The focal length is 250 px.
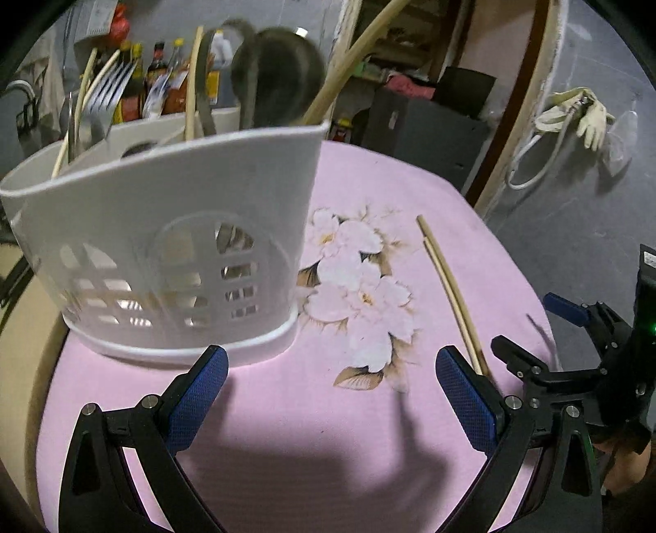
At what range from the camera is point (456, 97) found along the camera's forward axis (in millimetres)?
1032

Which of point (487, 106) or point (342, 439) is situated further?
point (487, 106)

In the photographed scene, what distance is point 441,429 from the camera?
132mm

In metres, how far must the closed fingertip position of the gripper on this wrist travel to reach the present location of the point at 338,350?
0.033

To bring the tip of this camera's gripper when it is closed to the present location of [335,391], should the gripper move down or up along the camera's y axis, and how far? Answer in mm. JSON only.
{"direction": "down", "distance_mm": 34}

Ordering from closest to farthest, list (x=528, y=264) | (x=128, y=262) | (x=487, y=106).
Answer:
(x=128, y=262), (x=528, y=264), (x=487, y=106)

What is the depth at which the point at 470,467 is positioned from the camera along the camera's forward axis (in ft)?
0.368

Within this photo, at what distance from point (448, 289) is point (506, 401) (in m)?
0.177

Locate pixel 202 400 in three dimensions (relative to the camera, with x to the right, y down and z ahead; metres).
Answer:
(-0.049, 0.048, 0.080)

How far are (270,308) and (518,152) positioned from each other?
3.144ft

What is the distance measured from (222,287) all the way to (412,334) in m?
0.144

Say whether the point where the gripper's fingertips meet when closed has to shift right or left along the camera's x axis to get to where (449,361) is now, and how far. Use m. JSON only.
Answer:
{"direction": "right", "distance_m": 0.051}

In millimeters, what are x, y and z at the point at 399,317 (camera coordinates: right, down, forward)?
(55, 32, 191)

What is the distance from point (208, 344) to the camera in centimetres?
12.1

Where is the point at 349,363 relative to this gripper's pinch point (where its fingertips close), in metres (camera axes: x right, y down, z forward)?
(0.013, 0.021, 0.024)

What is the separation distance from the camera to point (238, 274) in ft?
0.316

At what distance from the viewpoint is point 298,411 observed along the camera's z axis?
128mm

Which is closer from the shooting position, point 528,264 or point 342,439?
point 342,439

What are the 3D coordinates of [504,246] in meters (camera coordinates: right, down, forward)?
(0.747, -0.129, 0.883)

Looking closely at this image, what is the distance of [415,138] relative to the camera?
995mm

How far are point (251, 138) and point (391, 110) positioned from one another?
50.59 inches

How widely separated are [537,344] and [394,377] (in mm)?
186

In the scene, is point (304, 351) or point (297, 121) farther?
point (304, 351)

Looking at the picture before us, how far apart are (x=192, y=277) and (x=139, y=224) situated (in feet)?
0.102

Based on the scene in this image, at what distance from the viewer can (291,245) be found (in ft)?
0.345

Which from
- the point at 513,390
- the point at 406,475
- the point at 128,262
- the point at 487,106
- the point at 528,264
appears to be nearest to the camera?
the point at 128,262

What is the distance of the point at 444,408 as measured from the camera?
143 mm
